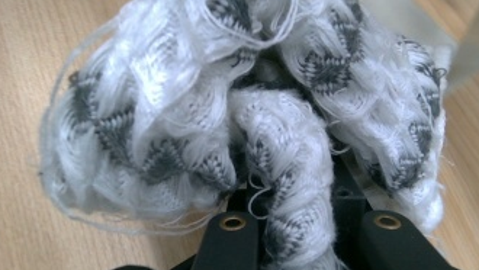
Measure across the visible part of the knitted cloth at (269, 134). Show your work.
Physical size ≈ 13.1 cm
Endpoints: (85, 41), (437, 220)
Size in the image = √((437 - 85)² + (220 - 41)²) = 395 px
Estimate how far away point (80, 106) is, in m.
0.067
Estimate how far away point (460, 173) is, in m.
0.134
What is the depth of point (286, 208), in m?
0.071
